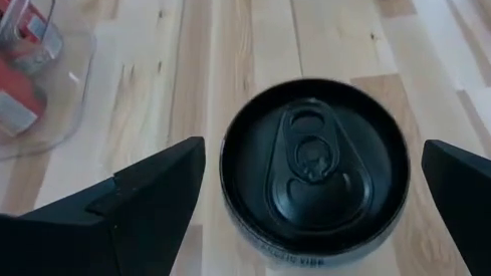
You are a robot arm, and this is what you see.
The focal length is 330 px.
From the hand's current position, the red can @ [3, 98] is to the left.
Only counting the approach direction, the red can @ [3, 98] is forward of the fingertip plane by 13.3 cm.
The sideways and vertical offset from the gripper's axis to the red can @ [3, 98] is 22.6 cm to the left and 2.9 cm down.
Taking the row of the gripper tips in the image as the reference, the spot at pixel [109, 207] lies below it.
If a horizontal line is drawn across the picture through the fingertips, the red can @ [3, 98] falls above it.
